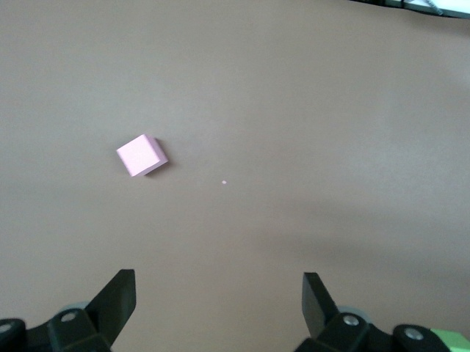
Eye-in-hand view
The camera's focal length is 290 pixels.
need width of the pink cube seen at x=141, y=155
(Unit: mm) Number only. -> 73
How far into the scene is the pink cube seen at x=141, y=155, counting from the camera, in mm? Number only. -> 524
